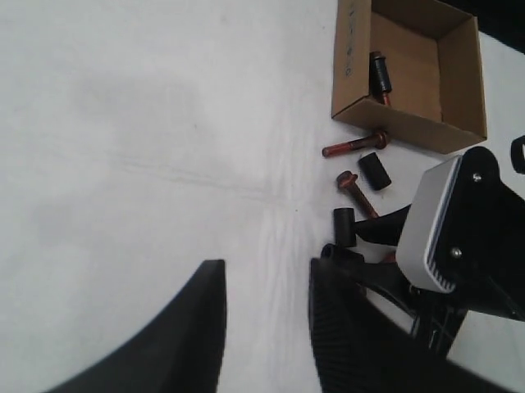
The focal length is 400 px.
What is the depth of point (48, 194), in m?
0.273
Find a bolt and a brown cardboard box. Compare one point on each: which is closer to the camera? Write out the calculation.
Bolt: pixel (347, 179), depth ≈ 36.4 cm
Brown cardboard box: pixel (427, 38), depth ≈ 48.3 cm
Comparison: 36.4 < 48.3
Closer to the camera: bolt
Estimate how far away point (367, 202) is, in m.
0.372
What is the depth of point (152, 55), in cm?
33.1
